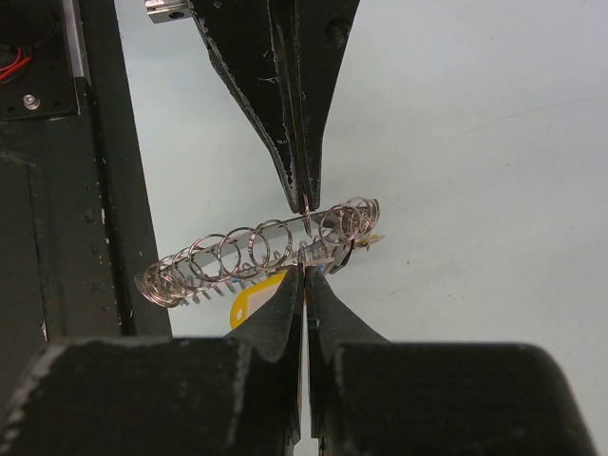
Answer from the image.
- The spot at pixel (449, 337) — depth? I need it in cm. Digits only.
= 38.9
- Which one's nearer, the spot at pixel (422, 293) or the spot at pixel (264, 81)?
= spot at pixel (264, 81)
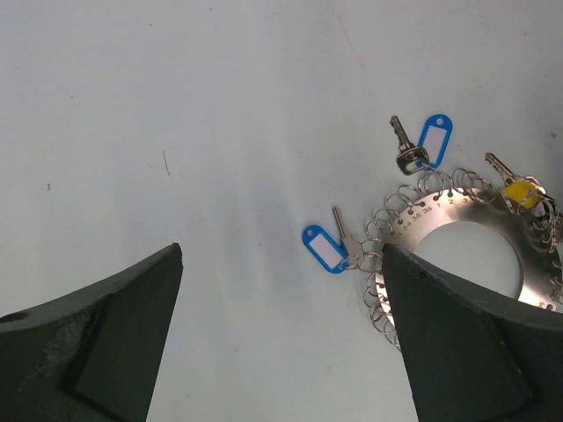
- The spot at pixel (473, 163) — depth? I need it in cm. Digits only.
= 28.2
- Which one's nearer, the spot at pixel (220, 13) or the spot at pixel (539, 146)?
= spot at pixel (539, 146)
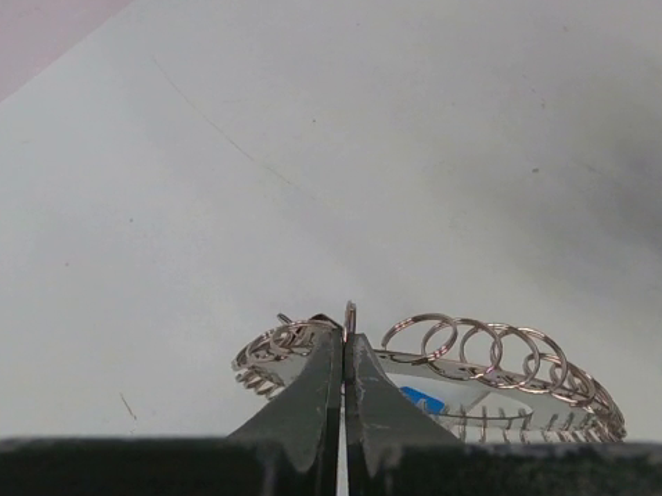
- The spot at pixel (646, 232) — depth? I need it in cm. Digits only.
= 34.1
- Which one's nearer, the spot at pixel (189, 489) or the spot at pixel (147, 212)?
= spot at pixel (189, 489)
